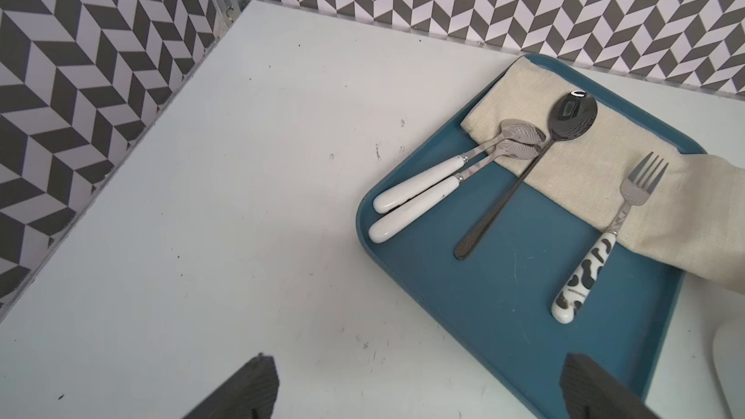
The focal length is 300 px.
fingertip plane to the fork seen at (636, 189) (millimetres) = 185
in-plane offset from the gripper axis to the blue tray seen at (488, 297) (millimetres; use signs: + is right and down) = 68, 87
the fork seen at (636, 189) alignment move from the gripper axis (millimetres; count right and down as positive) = 217, 40
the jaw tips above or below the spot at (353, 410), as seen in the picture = above
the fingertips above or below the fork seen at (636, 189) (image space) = below
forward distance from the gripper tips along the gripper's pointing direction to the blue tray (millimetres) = 109
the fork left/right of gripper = right
